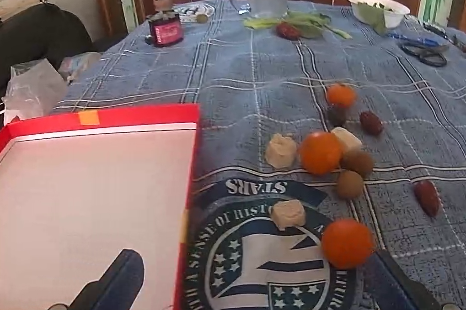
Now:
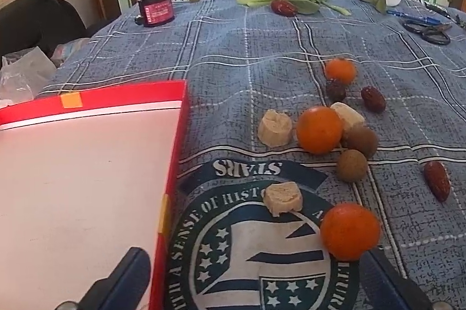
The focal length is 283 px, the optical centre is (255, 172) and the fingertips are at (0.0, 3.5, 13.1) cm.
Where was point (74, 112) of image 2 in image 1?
[91, 129]
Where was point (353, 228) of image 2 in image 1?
[350, 240]
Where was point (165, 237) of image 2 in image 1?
[184, 247]
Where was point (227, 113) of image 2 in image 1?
[237, 135]
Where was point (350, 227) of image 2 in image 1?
[347, 240]
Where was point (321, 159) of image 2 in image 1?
[322, 179]
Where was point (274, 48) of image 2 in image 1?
[279, 72]
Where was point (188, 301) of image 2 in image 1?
[204, 304]
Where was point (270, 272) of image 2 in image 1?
[276, 278]
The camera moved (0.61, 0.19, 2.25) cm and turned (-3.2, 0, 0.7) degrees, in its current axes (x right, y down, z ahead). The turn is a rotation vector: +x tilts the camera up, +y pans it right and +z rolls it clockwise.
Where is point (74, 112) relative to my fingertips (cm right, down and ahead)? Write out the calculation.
Same point in image 1: (91, 129)
Lens distortion: too large to triangulate
Estimated depth ≈ 23.6 cm
Right of the camera ≈ -18.1 cm
Down from the camera ≈ -6.0 cm
From the fingertips = (right, down, depth) - fingertips = (-18.1, -6.0, 23.6) - (0.0, 3.5, 13.1) = (-18.1, -9.5, 10.5) cm
If I closed now, would that point be between the fingertips? no
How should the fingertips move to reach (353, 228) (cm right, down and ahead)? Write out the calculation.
Same point in image 1: (350, 240)
Lens distortion: small
Corrected for the turn = (350, 240) rotated by (3.2, 0, -0.7) degrees = (350, 222)
Disparity in y = 222 - 228 = -6 px, too small to triangulate
Estimated depth ≈ 13.7 cm
Right of the camera ≈ 5.0 cm
Down from the camera ≈ 2.9 cm
From the fingertips = (right, down, depth) - fingertips = (5.0, 2.9, 13.7) - (0.0, 3.5, 13.1) = (5.0, -0.6, 0.6) cm
If I closed now, would that point be between the fingertips? no
